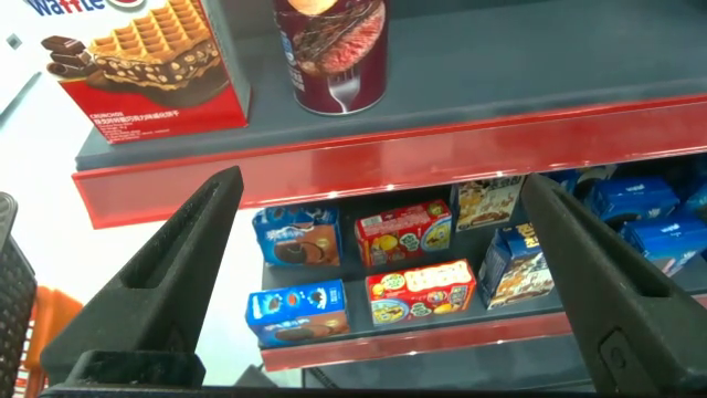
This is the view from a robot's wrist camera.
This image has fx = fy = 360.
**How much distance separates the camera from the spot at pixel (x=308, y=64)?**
0.205 metres

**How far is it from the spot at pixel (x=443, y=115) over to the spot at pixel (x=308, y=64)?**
0.089 metres

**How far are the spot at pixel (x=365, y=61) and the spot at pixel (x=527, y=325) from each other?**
0.462 metres

